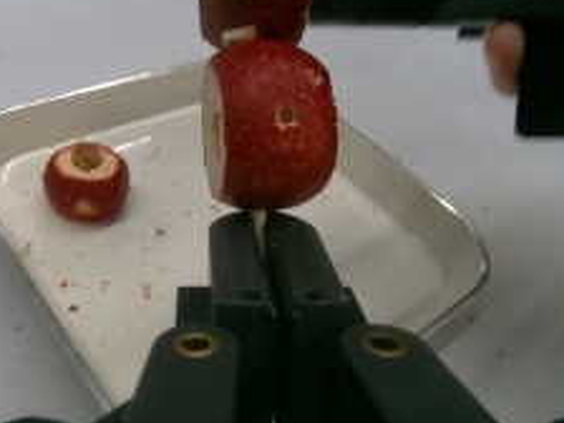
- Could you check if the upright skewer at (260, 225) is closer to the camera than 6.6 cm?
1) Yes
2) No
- 2
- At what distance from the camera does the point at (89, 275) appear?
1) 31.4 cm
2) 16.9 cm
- 2
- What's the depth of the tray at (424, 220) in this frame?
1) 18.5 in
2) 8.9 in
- 2
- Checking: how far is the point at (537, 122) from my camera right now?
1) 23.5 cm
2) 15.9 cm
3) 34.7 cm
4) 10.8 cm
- 2
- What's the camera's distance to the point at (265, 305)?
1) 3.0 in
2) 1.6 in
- 1
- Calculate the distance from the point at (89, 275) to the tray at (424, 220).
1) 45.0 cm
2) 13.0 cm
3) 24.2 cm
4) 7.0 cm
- 2
